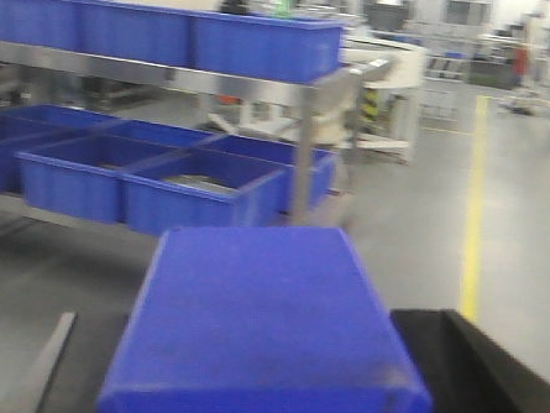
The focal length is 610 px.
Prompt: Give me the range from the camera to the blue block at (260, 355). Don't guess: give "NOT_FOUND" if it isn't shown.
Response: 0.09 m

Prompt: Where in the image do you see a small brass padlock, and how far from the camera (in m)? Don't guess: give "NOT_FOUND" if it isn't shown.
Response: NOT_FOUND

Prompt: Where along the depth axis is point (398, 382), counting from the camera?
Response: 0.08 m

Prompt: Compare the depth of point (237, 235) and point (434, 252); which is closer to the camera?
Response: point (237, 235)

